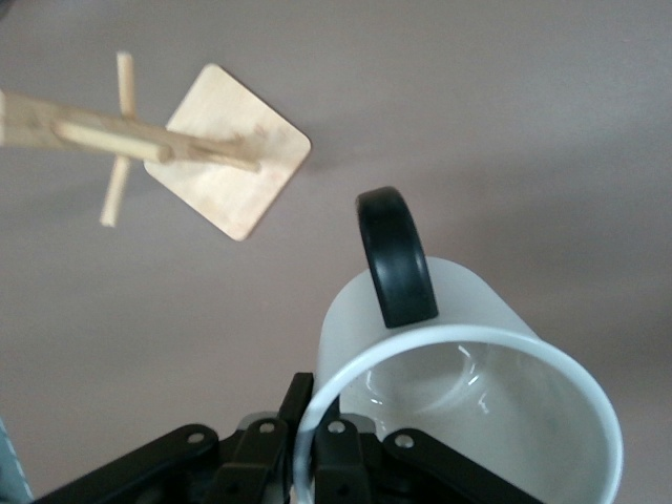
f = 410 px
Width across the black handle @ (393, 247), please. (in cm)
I'd put it at 1.5 cm.
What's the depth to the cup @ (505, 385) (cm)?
Approximately 18.0 cm.
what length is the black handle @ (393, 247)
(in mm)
Somewhere around 42 mm.
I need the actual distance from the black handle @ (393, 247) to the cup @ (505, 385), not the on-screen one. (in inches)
Estimated: 4.2 in.
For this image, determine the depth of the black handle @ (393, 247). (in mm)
The black handle @ (393, 247) sits about 115 mm away.
